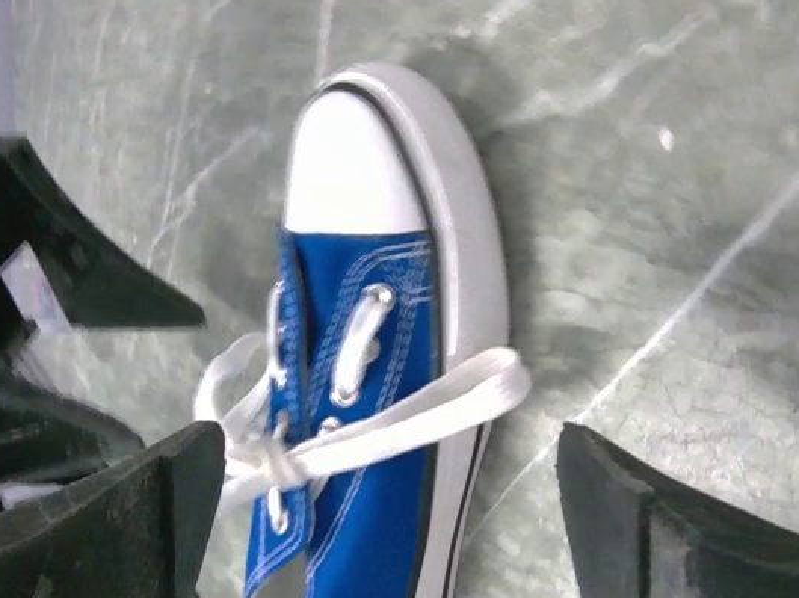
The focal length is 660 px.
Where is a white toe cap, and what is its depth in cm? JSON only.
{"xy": [352, 194], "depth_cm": 20.4}
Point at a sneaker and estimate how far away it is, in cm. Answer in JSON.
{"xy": [357, 428], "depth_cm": 20.9}
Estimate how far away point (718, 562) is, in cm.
7.5
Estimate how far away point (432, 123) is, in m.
0.19
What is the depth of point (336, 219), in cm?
21.0
